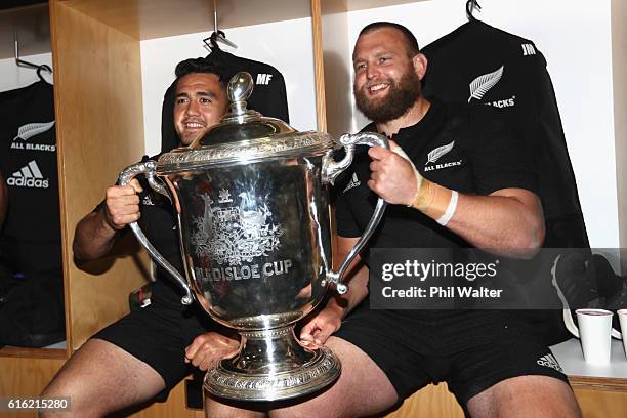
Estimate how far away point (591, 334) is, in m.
1.322
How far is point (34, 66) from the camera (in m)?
2.148
